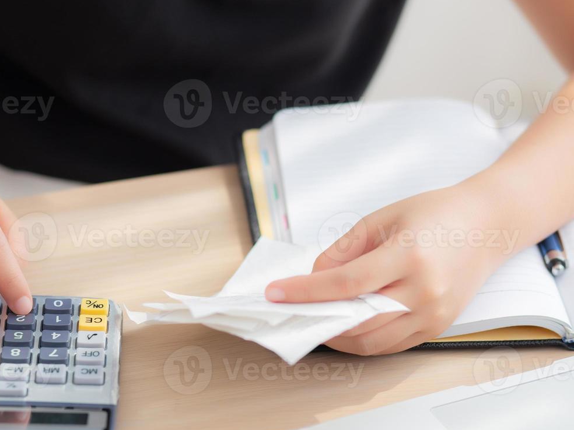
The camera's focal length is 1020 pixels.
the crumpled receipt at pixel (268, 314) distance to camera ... 52.8 centimetres
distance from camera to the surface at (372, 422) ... 52.1 centimetres
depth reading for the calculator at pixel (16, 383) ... 51.5 centimetres
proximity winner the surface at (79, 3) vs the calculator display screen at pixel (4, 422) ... the calculator display screen at pixel (4, 422)
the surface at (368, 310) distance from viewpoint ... 52.8 centimetres
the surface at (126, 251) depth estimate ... 63.3 centimetres
